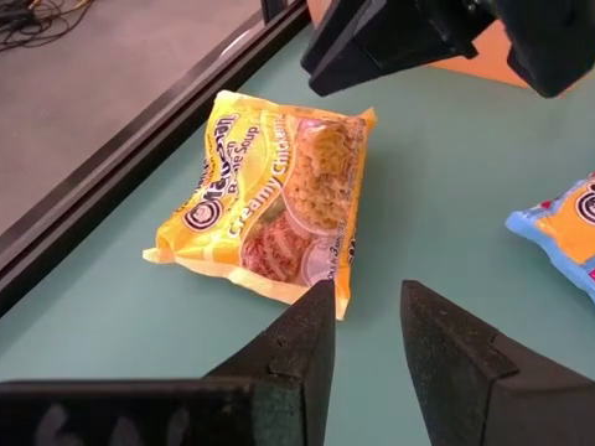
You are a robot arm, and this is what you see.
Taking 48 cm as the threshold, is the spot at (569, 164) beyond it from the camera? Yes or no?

no

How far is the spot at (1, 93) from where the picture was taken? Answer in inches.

around 78.4 in

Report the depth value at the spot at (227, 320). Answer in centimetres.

around 23.3 cm

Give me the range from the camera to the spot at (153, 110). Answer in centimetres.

around 177.2 cm

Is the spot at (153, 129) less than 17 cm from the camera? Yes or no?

no

